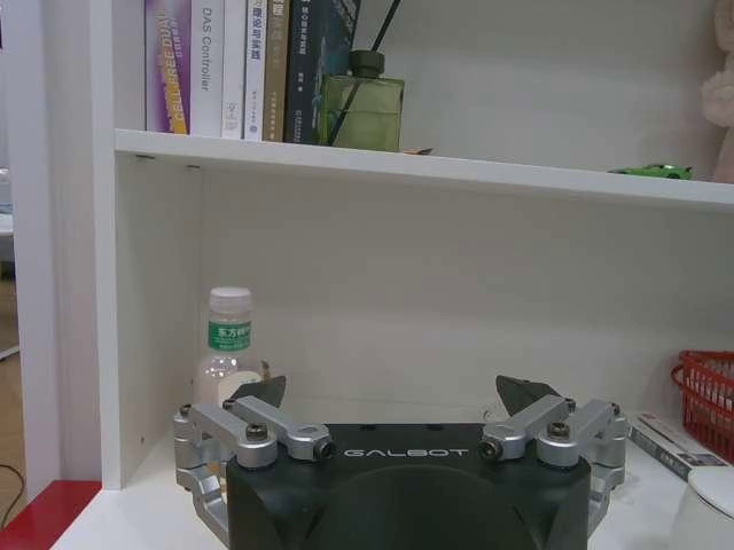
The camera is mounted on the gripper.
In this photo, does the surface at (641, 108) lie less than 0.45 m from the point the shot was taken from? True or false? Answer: False.
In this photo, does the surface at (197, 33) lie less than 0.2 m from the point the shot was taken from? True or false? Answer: False.
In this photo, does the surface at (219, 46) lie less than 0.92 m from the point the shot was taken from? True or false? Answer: True.
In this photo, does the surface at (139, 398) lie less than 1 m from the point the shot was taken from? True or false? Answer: True.
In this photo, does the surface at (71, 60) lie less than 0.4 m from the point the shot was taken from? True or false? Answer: False.
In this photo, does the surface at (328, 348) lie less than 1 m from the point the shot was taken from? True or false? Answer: True.
